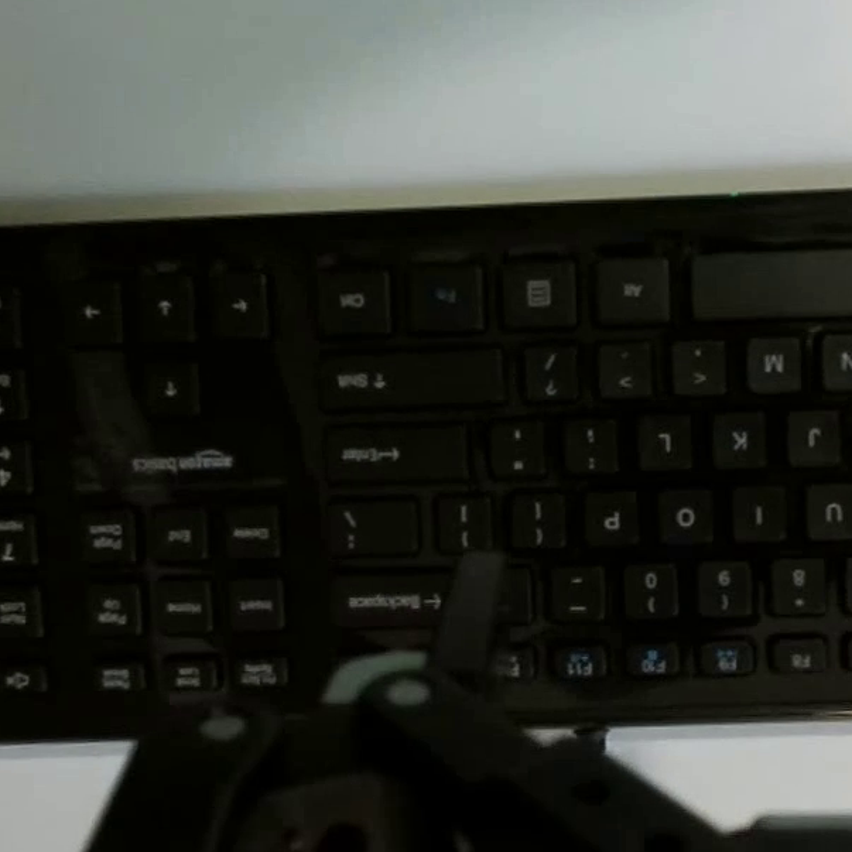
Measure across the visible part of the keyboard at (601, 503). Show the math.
Actual size: about 13.5 cm
Edge pixels: (593, 202), (608, 722)
Apparent size = sqrt((608 - 593)^2 + (722 - 202)^2) = 520 px
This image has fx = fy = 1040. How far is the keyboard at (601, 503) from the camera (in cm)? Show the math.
Distance = focal length * actual size / apparent size = 1040 * 13.5 / 520 = 27.0 cm
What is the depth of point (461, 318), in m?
0.263
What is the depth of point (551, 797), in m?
0.090
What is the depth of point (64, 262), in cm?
26.8
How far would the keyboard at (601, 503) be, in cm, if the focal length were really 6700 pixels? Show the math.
Distance = focal length * actual size / apparent size = 6700 * 13.5 / 520 = 173.9 cm
